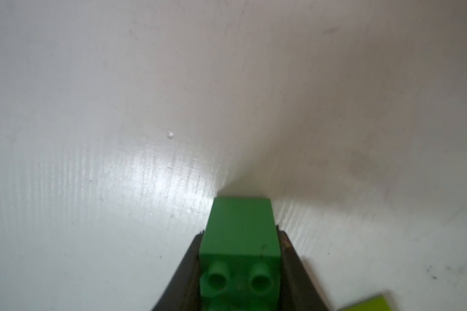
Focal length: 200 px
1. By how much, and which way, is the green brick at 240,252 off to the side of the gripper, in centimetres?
Right 0.2 cm.
